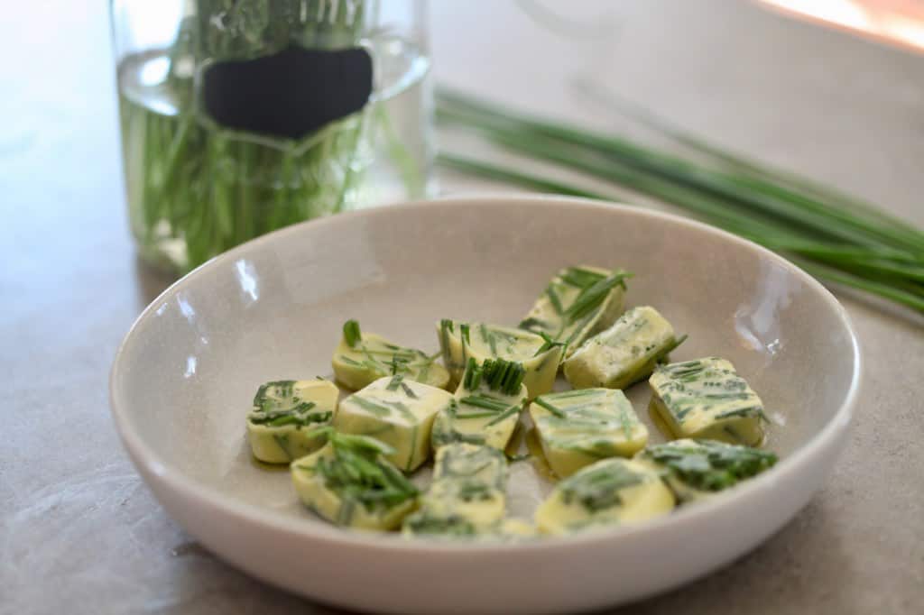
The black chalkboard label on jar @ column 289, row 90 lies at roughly 495 millimetres from the camera.
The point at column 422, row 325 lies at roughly 482 millimetres from the camera.
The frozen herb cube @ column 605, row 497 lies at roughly 374 millimetres from the camera.
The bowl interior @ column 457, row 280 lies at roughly 494 millimetres from the camera.
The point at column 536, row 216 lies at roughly 494 millimetres from the camera.
